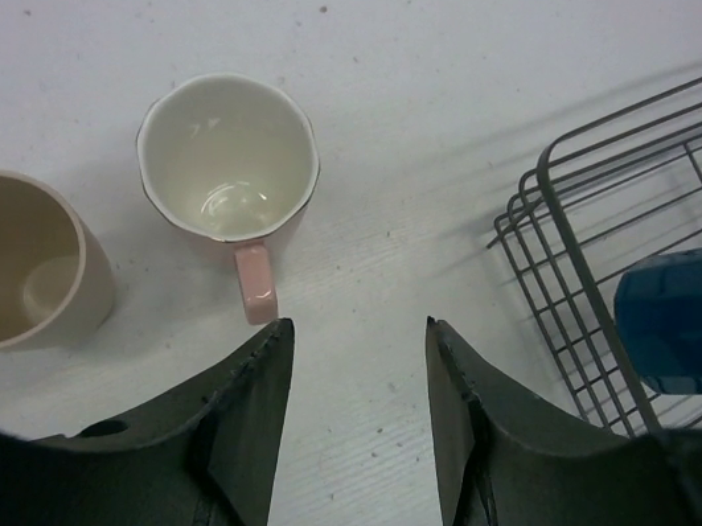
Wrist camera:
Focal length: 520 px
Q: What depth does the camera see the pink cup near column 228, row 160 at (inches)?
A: Maybe 12.2 inches.
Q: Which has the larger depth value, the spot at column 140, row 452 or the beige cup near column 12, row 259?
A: The beige cup near column 12, row 259, it's more distant.
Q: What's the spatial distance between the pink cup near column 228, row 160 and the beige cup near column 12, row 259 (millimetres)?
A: Close to 132 millimetres.
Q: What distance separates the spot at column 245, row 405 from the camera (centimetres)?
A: Close to 10.3 centimetres.
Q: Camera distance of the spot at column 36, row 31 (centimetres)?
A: 35.3 centimetres.
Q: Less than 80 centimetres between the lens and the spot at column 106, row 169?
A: yes
